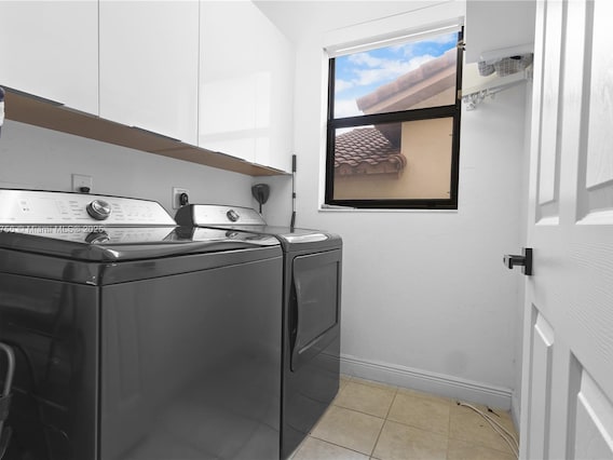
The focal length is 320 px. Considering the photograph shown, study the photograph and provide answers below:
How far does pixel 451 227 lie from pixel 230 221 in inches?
55.7

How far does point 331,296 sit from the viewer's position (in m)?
1.90

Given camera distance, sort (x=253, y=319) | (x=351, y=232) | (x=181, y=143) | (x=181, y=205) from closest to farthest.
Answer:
(x=253, y=319) < (x=181, y=143) < (x=181, y=205) < (x=351, y=232)

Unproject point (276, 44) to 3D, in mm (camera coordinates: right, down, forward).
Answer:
(-203, -1273, 2212)

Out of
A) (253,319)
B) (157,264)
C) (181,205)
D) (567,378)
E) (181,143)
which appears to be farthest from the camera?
(181,205)

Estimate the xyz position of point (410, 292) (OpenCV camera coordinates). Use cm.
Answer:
(70, 42, 215)

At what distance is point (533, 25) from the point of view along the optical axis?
136cm

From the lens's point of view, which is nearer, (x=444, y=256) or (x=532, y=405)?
(x=532, y=405)

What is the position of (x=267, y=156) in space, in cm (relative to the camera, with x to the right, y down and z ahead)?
(-26, -49, 215)

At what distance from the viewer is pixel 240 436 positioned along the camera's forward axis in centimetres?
111

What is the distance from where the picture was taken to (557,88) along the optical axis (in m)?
0.68

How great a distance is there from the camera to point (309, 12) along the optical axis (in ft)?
7.97

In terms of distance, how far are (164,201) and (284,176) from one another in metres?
0.97

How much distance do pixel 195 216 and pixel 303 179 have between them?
0.94m

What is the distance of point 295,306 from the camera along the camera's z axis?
57.2 inches

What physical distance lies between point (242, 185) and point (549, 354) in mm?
2143

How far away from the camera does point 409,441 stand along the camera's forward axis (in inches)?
63.8

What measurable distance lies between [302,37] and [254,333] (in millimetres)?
2254

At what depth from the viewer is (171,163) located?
1.90m

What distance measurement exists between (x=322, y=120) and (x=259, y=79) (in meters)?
0.58

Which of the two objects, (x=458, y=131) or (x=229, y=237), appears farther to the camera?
(x=458, y=131)

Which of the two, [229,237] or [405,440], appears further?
[405,440]

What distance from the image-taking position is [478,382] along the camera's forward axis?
1.96m
